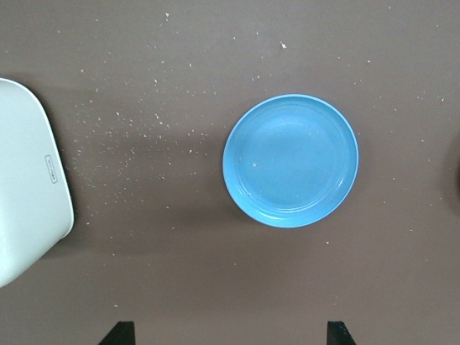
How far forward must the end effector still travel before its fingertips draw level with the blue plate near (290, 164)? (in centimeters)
Estimated 33.7 cm.
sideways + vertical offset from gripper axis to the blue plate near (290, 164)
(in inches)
Aligning the claw with the blue plate near (290, 164) in the gripper's frame takes 2.6 in right and 3.7 in up.
